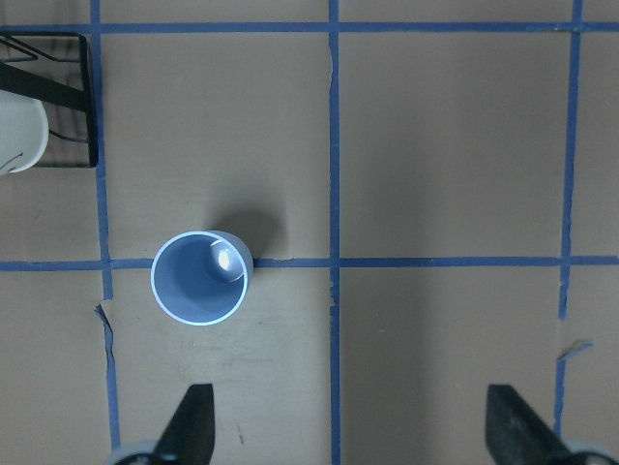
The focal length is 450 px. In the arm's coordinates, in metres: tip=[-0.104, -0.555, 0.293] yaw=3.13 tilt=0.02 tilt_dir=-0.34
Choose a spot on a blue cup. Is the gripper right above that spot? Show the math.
Blue cup: at (203, 268)
Going straight down, the gripper lands at: (329, 260)
Offset right in the image ≈ -0.128 m
Offset up in the image ≈ -0.006 m
Image right, in the arm's axes = (cos(yaw), sin(yaw)) = (cos(3.13), sin(3.13)) = (-1.000, 0.012)
Image up, in the arm's axes = (-sin(yaw), cos(yaw)) = (-0.012, -1.000)
Move = offset right × image right + offset up × image up = -0.128 × (-1.000, 0.012) + (-0.006) × (-0.012, -1.000) = (0.128, 0.004) m
Goal = tip + move = (-0.104, -0.555) + (0.128, 0.004) = (0.024, -0.551) m
Length of the move = √(0.128² + 0.004²) = 0.128 m
Lined up (within 0.02 m)? 0.128 ≥ 0.02, so no
